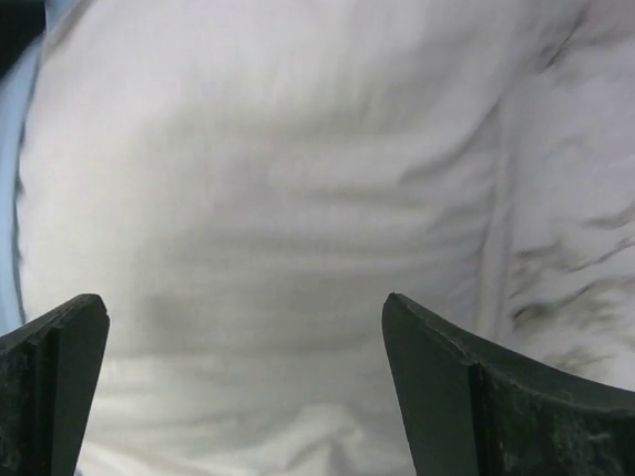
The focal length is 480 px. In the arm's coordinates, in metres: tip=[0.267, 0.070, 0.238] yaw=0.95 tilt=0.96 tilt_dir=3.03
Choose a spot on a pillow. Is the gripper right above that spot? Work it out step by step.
Pillow: pixel (164, 208)
Spot straight below the gripper: (440, 250)
Offset right in the image ≈ -0.040 m
Offset up in the image ≈ 0.030 m
Image right, in the arm's axes = (cos(yaw), sin(yaw)) = (cos(0.95), sin(0.95)) = (0.582, 0.813)
Image up, in the arm's axes = (-sin(yaw), cos(yaw)) = (-0.813, 0.582)
Move = offset right × image right + offset up × image up = -0.040 × (0.582, 0.813) + 0.030 × (-0.813, 0.582) = (-0.048, -0.015) m
New position = tip + move = (0.267, 0.070) + (-0.048, -0.015) = (0.219, 0.055) m
Distance to move = √((-0.048)² + (-0.015)²) = 0.050 m
Lined up (within 0.02 m)? 0.050 ≥ 0.02, so no
